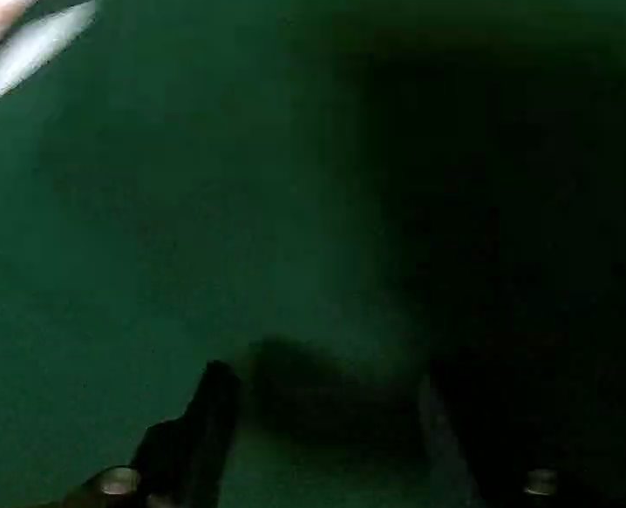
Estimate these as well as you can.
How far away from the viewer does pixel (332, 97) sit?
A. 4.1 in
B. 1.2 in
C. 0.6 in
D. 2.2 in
A
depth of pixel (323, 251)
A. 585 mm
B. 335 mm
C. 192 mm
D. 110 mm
D
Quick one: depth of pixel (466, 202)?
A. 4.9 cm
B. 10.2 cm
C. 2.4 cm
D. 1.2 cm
B
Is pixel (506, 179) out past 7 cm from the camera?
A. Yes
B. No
A
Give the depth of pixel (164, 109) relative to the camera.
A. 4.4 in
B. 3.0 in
A
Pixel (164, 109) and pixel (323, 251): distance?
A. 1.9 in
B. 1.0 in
A
